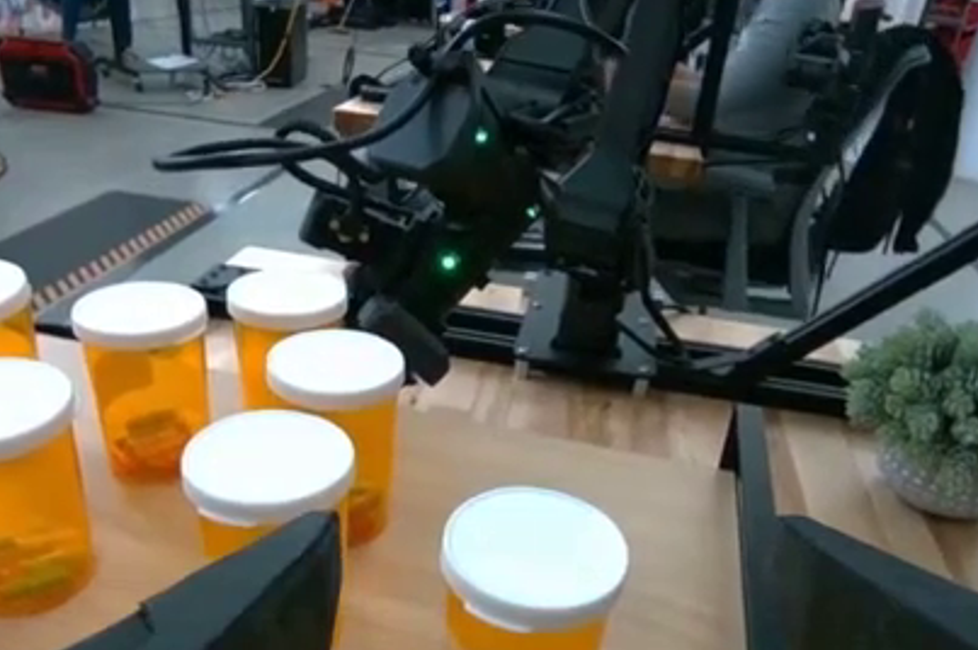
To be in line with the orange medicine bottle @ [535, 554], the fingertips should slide 2 mm to the left.
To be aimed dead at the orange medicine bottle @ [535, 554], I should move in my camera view down.
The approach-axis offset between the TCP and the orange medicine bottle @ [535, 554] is 69 mm.
